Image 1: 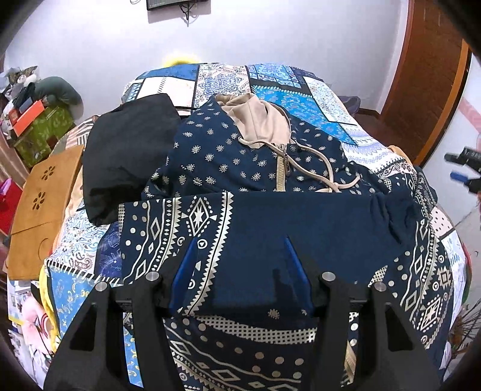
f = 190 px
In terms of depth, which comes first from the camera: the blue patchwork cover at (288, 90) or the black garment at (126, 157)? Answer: black garment
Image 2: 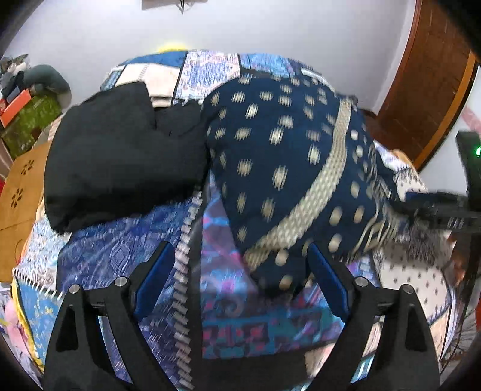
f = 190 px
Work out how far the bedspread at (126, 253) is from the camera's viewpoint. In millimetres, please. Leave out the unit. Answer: 170
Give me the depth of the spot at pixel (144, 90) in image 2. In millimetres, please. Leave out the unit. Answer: 256
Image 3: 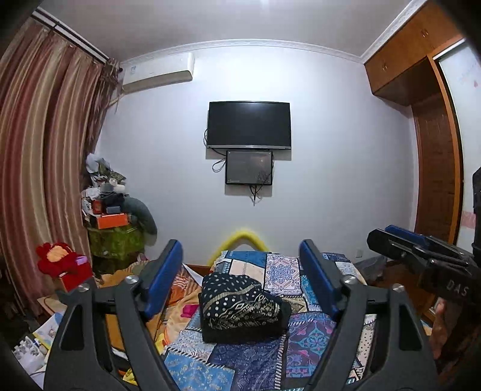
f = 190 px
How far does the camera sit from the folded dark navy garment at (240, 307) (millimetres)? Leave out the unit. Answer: 408
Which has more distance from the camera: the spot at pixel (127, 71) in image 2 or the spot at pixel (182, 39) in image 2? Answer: spot at pixel (182, 39) in image 2
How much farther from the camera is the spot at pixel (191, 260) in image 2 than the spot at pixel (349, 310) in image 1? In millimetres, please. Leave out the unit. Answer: 102
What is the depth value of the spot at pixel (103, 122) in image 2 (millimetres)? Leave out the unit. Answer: 187
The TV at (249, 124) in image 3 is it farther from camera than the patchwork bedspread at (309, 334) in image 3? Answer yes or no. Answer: yes
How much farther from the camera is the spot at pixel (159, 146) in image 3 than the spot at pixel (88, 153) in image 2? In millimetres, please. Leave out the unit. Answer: 1446
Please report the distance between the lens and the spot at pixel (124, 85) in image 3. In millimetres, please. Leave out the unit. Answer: 1442
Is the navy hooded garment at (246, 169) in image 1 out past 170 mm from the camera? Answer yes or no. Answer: yes
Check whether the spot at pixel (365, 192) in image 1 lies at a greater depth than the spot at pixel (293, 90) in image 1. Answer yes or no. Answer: no
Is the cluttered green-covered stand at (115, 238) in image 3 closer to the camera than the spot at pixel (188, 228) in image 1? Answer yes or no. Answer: no
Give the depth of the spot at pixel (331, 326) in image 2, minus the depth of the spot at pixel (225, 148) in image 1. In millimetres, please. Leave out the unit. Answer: -117
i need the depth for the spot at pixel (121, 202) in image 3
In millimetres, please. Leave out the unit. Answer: 1292
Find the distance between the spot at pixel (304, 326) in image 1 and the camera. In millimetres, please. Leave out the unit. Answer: 133
